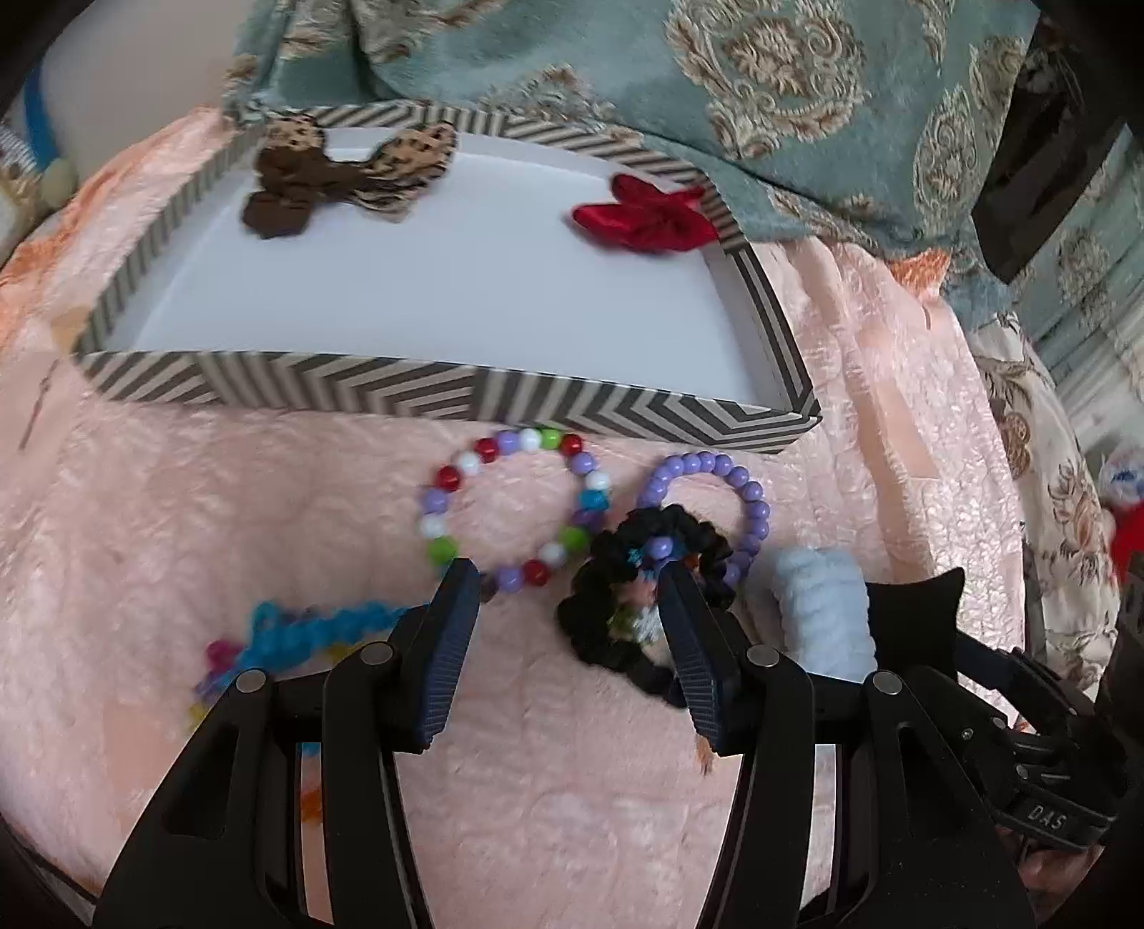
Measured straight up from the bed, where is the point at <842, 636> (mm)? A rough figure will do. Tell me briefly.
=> Relative to the bed, the height of the point at <842, 636> is 34 millimetres.
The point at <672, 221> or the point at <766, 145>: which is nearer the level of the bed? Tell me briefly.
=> Of the point at <672, 221> and the point at <766, 145>, the point at <672, 221> is lower.
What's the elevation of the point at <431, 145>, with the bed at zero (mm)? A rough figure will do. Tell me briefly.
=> Measured up from the bed, the point at <431, 145> is at 32 millimetres.
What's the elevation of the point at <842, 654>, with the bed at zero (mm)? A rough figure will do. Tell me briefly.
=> The point at <842, 654> is 34 millimetres above the bed.
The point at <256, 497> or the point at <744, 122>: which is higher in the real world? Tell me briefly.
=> Of the point at <256, 497> and the point at <744, 122>, the point at <744, 122> is higher.
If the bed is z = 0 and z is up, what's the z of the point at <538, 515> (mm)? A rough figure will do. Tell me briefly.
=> Measured up from the bed, the point at <538, 515> is at 0 millimetres.
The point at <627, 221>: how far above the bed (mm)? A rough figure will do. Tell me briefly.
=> Measured up from the bed, the point at <627, 221> is at 15 millimetres.
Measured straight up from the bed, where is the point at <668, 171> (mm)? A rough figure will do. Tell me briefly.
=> The point at <668, 171> is 22 millimetres above the bed.
